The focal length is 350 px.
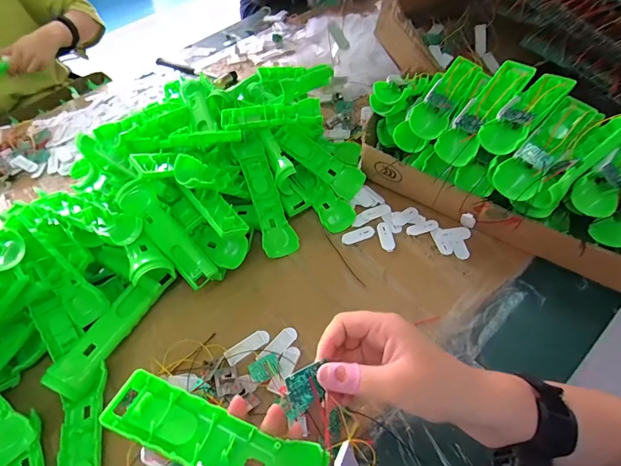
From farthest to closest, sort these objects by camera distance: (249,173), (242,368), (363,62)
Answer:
(363,62)
(249,173)
(242,368)

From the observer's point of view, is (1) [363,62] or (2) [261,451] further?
(1) [363,62]

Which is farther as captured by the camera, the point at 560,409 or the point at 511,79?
the point at 511,79

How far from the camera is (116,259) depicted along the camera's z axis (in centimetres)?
48.9

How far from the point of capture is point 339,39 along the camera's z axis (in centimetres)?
67.4

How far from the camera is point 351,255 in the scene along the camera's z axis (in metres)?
0.511

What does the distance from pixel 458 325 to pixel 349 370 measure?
0.835ft

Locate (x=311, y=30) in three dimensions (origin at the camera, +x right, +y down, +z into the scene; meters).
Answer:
(0.004, -0.497, 0.874)

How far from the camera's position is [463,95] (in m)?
0.495

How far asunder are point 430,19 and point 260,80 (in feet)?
1.156

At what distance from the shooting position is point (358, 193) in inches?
22.46

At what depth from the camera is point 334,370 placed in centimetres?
24.7

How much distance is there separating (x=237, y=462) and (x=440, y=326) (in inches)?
11.25

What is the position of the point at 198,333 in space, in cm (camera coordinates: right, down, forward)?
(-14.9, 13.5, 47.4)

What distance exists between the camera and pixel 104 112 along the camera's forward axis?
2.500 ft

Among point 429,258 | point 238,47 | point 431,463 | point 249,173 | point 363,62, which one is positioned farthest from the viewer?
point 238,47

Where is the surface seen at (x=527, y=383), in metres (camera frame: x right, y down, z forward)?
(0.168, 0.116, 0.273)

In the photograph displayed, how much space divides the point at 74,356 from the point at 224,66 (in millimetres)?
706

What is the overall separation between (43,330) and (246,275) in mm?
258

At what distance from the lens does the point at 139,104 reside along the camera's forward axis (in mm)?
766

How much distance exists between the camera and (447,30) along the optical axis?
69.9 centimetres

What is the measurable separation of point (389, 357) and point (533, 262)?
0.345 meters

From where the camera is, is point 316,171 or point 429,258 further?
point 316,171
